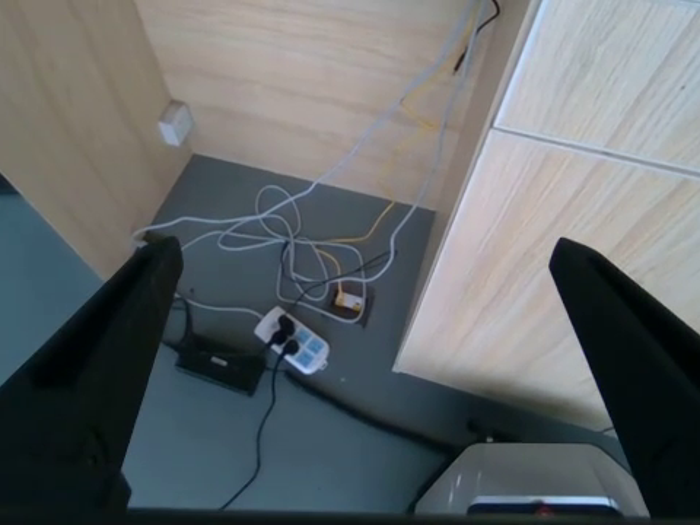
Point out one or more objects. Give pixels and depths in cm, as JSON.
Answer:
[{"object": "power strip", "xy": [292, 347], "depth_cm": 101.2}]

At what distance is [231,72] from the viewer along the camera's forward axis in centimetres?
100.8

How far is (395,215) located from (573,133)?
800mm

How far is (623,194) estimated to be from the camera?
1.433 ft

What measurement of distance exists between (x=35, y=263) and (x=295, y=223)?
0.61 m

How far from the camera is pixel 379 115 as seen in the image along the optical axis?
995mm

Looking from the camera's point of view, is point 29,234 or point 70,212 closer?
point 70,212

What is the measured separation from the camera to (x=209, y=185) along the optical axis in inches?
47.57

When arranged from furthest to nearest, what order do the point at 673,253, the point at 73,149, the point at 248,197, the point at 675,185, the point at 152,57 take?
the point at 248,197, the point at 152,57, the point at 73,149, the point at 673,253, the point at 675,185

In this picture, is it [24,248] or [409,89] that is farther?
[24,248]

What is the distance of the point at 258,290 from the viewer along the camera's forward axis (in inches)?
42.60

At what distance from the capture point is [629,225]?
46.7 centimetres

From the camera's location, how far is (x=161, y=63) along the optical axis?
1.04m

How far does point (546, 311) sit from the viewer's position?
0.64 meters

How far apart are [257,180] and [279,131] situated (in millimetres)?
158

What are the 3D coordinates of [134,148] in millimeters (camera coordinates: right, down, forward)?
(-465, -248, 1034)

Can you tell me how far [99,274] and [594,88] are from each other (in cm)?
99.4

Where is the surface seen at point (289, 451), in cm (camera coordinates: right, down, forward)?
(-11.8, 36.8, 93.5)
